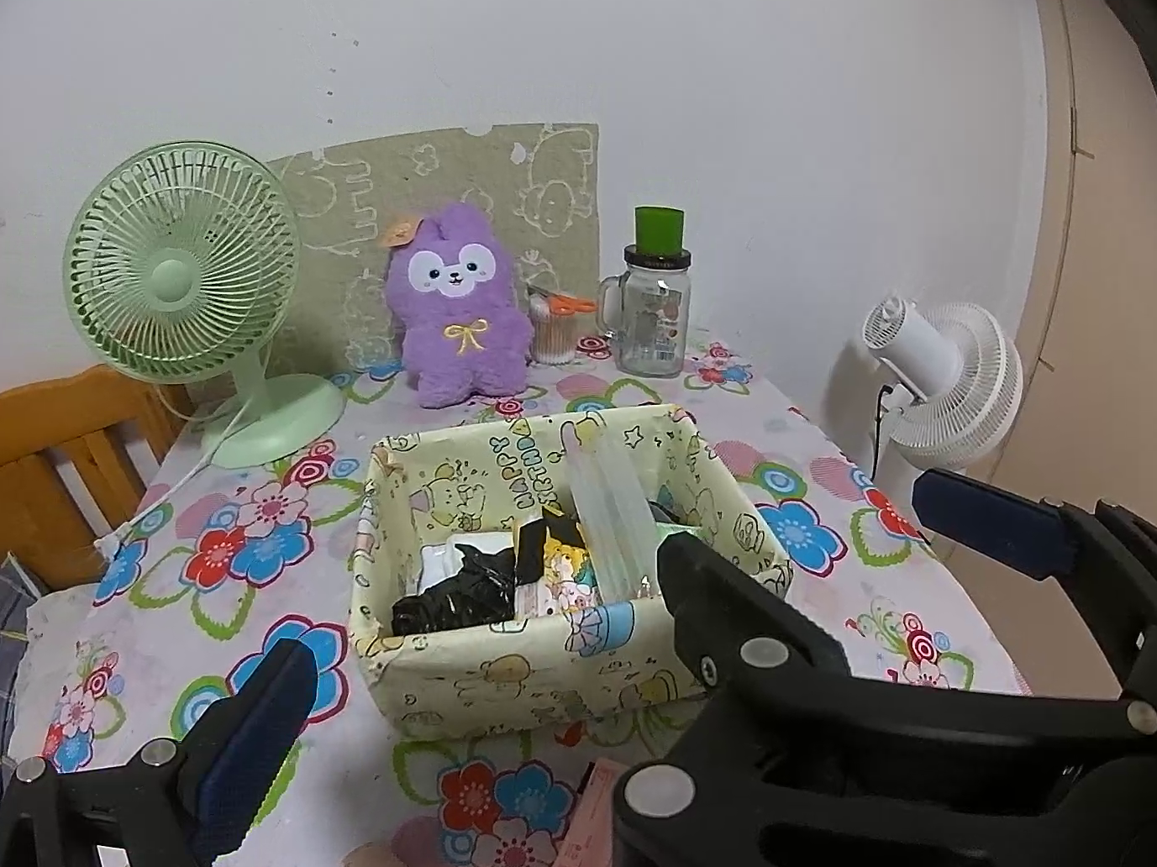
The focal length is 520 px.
> With two side-by-side cameras at this spot, which would have the bigger pixel offset between views: the green desk fan or the purple plush toy?
the green desk fan
> In a list sorted by increasing x-coordinate, would an object exactly at the image centre come after or before the green desk fan?
after
> Dragging the mouse pointer from the purple plush toy to the green desk fan in this image, which way would it move, right or left?
left
> First claim: the purple plush toy is closer to the camera than the green desk fan. Second claim: the green desk fan is closer to the camera than the purple plush toy. Which should be rejected, the first claim or the second claim?
the first claim
